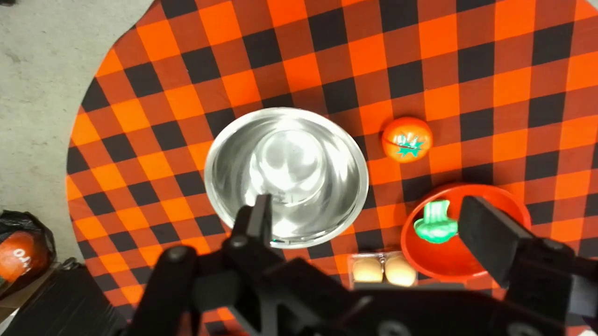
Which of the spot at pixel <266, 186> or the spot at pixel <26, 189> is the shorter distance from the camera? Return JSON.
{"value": "spot at pixel <266, 186>"}
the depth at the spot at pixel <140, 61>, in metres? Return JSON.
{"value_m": 0.446}
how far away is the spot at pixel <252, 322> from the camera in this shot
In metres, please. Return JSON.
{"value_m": 0.109}
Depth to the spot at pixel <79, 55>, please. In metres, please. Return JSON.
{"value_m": 1.247}
